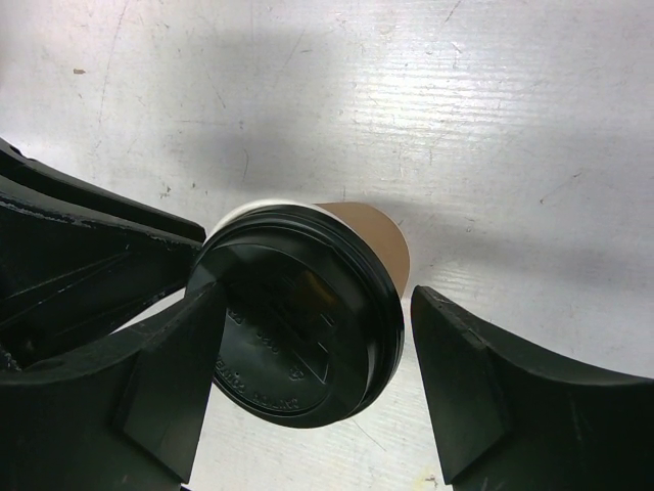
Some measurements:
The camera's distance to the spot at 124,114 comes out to 286 mm.
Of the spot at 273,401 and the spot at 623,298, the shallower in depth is the spot at 273,401.
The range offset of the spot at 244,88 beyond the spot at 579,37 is 70 mm.
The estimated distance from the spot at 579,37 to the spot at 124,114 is 279 mm.
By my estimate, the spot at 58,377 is 63 mm from the camera.
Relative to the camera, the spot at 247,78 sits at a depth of 241 mm.
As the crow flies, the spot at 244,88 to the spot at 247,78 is 6 mm.
